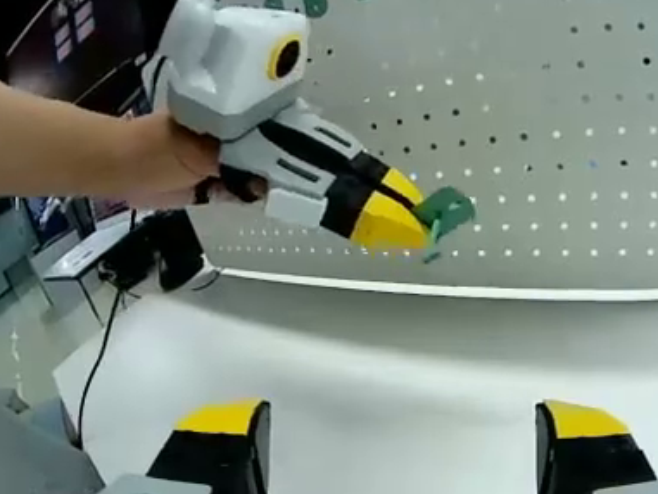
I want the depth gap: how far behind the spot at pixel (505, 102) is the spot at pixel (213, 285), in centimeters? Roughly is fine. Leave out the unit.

35

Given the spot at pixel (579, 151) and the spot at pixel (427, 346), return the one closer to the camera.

spot at pixel (579, 151)

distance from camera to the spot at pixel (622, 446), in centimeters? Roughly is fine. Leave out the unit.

6

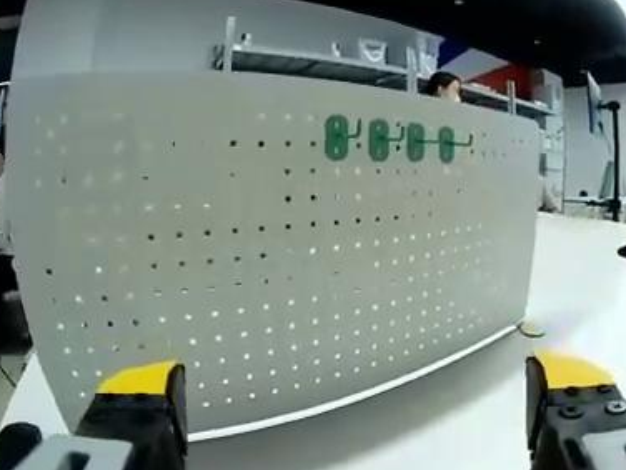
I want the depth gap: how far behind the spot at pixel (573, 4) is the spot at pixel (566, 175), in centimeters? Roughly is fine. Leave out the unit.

206

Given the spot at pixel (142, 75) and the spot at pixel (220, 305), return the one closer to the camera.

spot at pixel (142, 75)

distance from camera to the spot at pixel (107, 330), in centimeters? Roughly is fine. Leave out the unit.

28

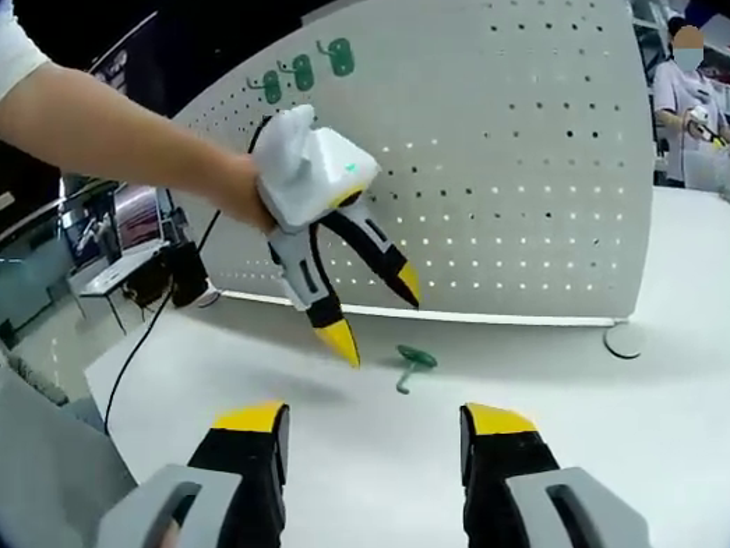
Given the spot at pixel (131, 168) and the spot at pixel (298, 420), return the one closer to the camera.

spot at pixel (131, 168)

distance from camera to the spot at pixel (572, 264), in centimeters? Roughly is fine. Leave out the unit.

24

